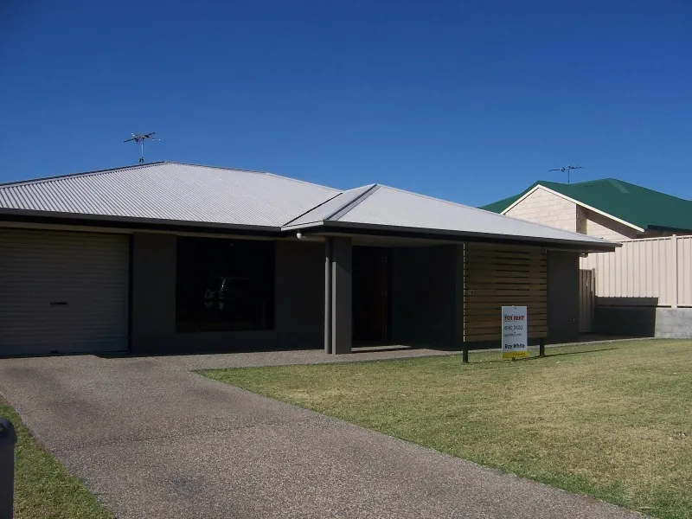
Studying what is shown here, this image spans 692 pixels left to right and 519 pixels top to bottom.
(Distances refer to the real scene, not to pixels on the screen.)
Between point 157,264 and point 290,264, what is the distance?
11.0 ft

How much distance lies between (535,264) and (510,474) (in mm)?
13163

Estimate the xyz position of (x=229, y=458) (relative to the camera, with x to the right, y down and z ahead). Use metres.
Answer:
(-1.14, 1.96, 6.82)

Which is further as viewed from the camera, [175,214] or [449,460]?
[175,214]

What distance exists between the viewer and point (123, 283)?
15969 mm

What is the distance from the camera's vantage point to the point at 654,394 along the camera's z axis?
10.0 metres

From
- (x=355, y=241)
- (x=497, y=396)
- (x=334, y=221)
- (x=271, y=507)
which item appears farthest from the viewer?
(x=355, y=241)

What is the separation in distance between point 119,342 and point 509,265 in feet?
32.5

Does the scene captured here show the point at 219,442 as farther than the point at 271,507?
Yes

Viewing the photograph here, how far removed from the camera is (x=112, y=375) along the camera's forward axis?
12102 millimetres

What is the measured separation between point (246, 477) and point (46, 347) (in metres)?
10.6

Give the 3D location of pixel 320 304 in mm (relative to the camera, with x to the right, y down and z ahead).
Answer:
(-663, 1157, 18016)

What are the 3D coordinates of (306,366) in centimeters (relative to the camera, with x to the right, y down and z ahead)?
(-78, 212, 1373)

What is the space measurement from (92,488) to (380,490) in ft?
7.97

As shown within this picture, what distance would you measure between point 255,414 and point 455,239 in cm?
928

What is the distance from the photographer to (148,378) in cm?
1188

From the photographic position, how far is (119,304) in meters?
15.9

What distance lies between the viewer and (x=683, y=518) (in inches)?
205

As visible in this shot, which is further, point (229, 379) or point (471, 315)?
point (471, 315)

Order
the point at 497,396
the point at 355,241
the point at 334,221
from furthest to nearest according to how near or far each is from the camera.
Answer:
the point at 355,241
the point at 334,221
the point at 497,396

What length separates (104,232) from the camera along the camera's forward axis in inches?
613

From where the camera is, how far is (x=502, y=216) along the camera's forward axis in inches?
834

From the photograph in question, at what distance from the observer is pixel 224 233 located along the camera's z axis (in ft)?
53.0
